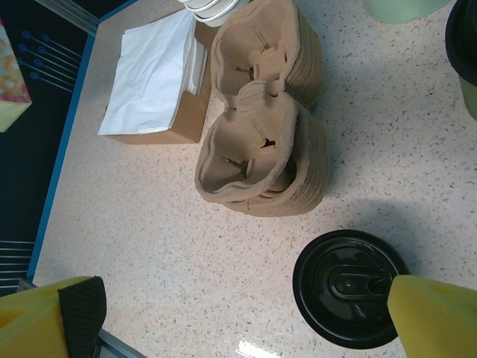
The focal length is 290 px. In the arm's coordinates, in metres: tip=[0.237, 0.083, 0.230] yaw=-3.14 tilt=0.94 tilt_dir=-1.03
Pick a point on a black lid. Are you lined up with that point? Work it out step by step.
Black lid: pixel (346, 268)
Where the gripper would land, going straight down: (372, 278)
Gap right in the image ≈ -0.019 m
Gap up in the image ≈ 0.008 m
Image right, in the arm's axes = (cos(yaw), sin(yaw)) = (cos(-3.14), sin(-3.14)) = (-1.000, -0.002)
Image up, in the arm's axes = (-sin(yaw), cos(yaw)) = (0.002, -1.000)
Move = gap right × image right + gap up × image up = -0.019 × (-1.000, -0.002) + 0.008 × (0.002, -1.000) = (0.019, -0.008) m
Target = tip + move = (0.237, 0.083) + (0.019, -0.008) = (0.256, 0.075) m
Distance to move = √(0.019² + (-0.008)²) = 0.021 m
Lined up (within 0.02 m)? 0.021 ≥ 0.02, so no
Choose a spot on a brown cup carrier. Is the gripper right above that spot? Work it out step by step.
Brown cup carrier: pixel (264, 162)
Where the gripper would land, going straight down: (372, 278)
Gap right in the image ≈ -0.080 m
Gap up in the image ≈ 0.110 m
Image right, in the arm's axes = (cos(yaw), sin(yaw)) = (cos(-3.14), sin(-3.14)) = (-1.000, -0.002)
Image up, in the arm's axes = (-sin(yaw), cos(yaw)) = (0.002, -1.000)
Move = gap right × image right + gap up × image up = -0.080 × (-1.000, -0.002) + 0.110 × (0.002, -1.000) = (0.080, -0.110) m
Target = tip + move = (0.237, 0.083) + (0.080, -0.110) = (0.317, -0.027) m
Distance to move = √(0.080² + (-0.110)²) = 0.136 m
Lined up (within 0.02 m)? 0.136 ≥ 0.02, so no
